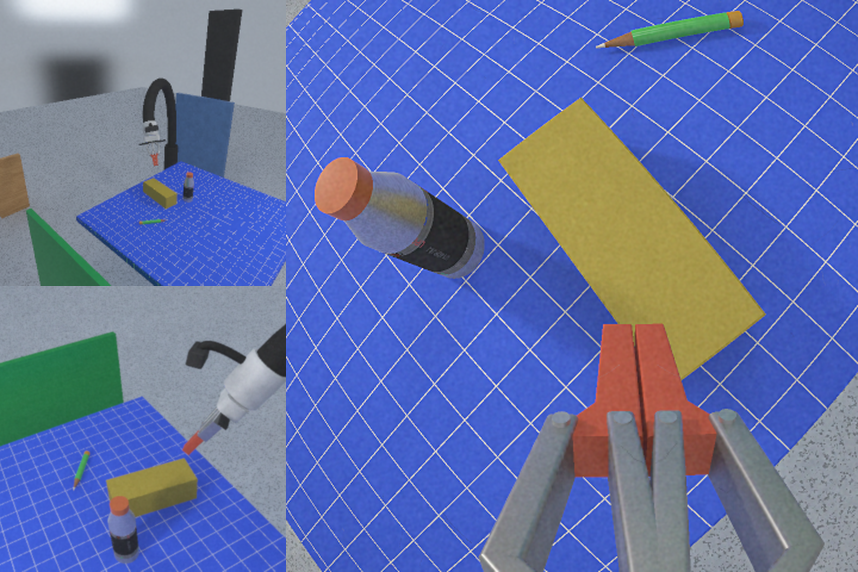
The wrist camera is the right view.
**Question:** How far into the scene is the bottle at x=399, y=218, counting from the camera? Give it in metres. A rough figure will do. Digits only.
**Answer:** 0.24

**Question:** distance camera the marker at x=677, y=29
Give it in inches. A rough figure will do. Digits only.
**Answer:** 12

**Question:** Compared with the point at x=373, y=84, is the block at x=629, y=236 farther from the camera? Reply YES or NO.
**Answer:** NO

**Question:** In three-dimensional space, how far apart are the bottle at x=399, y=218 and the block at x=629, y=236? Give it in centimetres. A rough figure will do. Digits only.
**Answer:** 12

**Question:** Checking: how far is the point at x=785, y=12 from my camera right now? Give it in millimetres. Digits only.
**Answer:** 309

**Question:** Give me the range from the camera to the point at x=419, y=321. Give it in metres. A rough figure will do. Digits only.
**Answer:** 0.34

